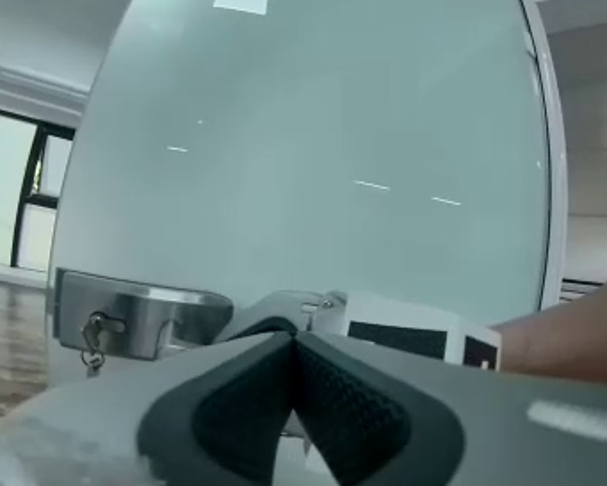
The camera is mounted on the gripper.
Looking at this photo, what's the depth of the lock plate at pixel (123, 314)?
0.222 metres.
